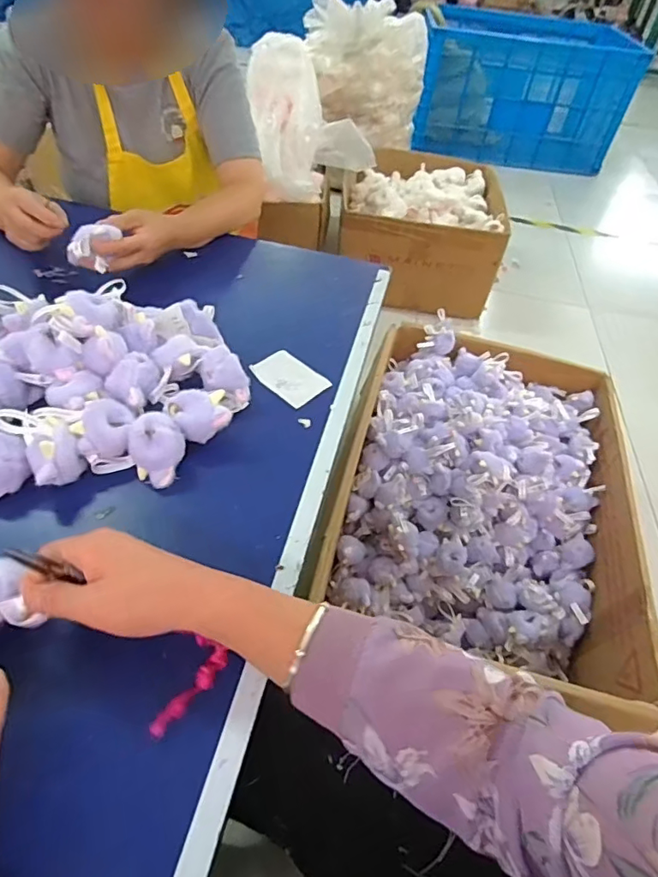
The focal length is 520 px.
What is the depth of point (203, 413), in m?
0.503
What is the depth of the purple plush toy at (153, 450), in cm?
49.2
